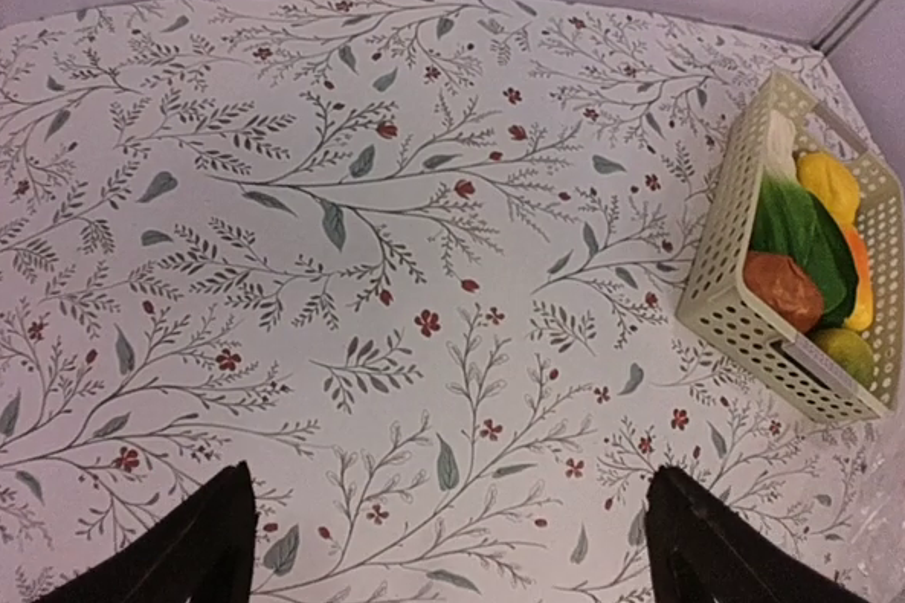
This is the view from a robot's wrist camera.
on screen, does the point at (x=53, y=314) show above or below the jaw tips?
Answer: above
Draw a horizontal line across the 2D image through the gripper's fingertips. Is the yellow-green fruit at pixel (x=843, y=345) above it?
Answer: yes
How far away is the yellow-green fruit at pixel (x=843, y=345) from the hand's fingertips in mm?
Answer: 383
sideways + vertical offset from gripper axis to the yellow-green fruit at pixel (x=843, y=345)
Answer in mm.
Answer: right by 306, down by 128
